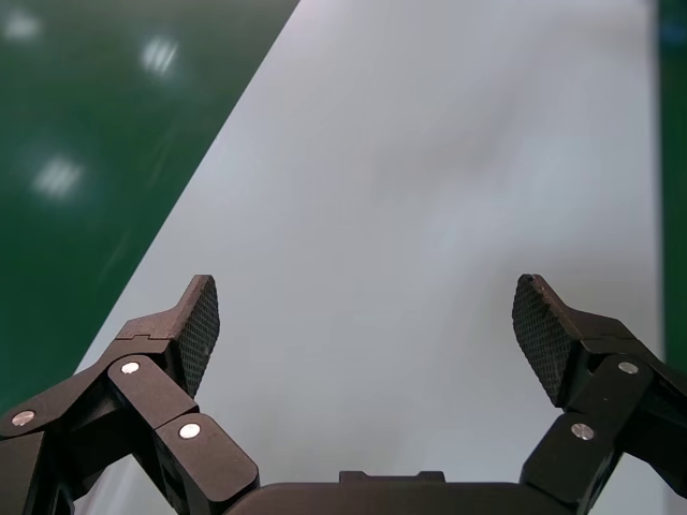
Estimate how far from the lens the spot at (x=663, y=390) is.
Somewhere near 10.7 cm.
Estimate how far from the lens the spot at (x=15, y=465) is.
Somewhere near 7.8 cm.
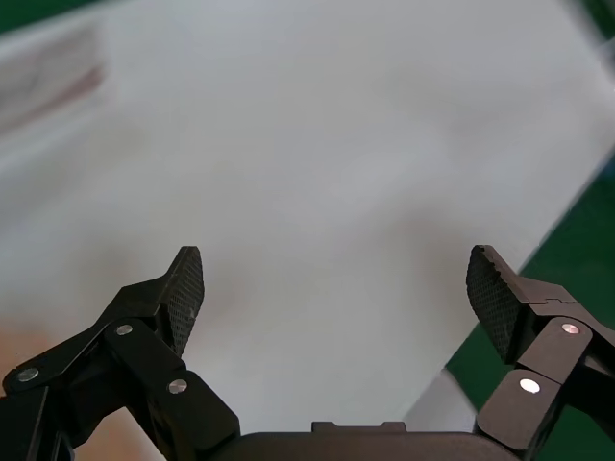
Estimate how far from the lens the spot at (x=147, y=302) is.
Somewhere near 11.9 cm.
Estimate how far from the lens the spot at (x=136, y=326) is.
Somewhere near 10.6 cm.
